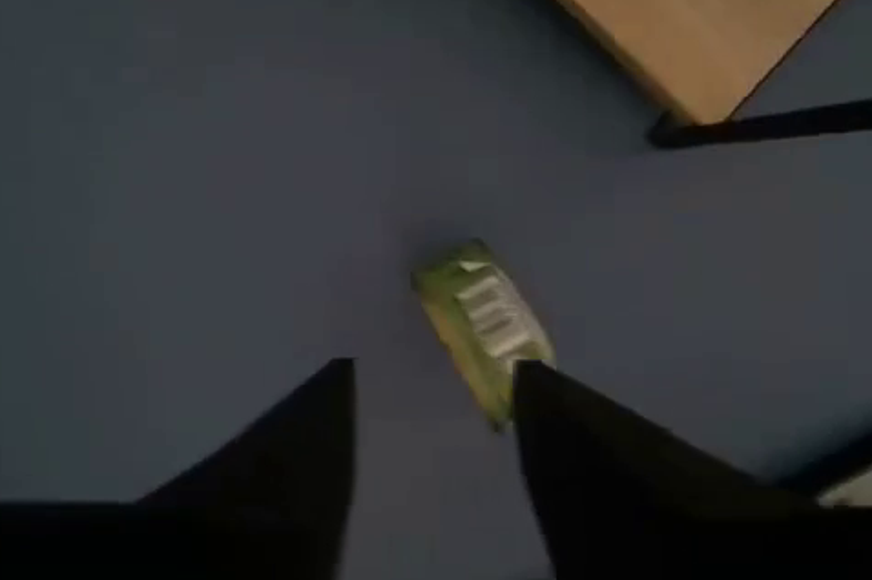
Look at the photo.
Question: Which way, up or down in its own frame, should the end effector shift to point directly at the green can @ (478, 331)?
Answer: The gripper should go down.

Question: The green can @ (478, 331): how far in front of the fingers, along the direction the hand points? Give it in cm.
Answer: About 10.6 cm, forward only.

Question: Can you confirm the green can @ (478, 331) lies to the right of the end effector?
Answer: Yes

